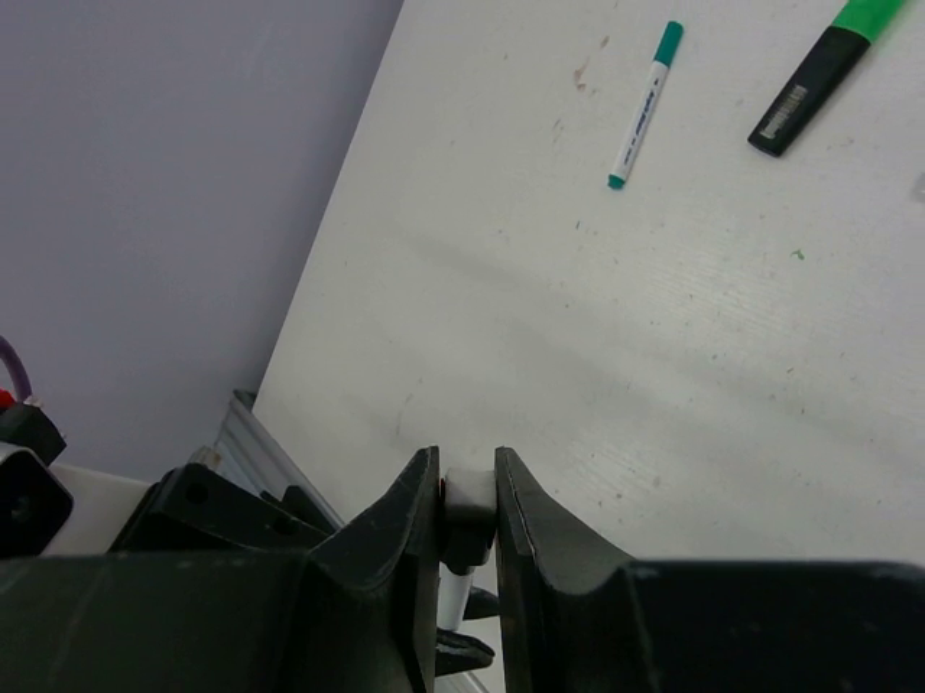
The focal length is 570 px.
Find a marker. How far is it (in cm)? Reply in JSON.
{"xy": [836, 36], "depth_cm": 32.2}
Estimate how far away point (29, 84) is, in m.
0.500
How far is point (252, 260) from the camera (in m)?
0.697
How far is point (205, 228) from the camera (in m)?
0.647
